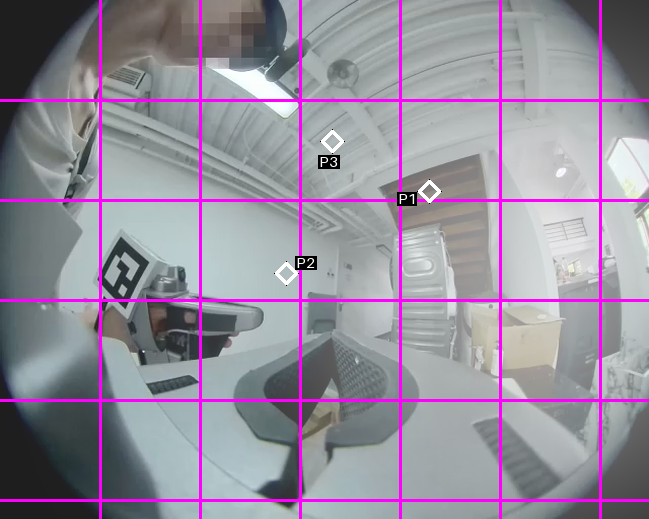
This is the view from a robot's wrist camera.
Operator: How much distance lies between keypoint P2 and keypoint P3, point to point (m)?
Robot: 1.78 m
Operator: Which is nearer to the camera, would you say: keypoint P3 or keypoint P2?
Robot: keypoint P3
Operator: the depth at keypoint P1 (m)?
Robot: 1.66 m
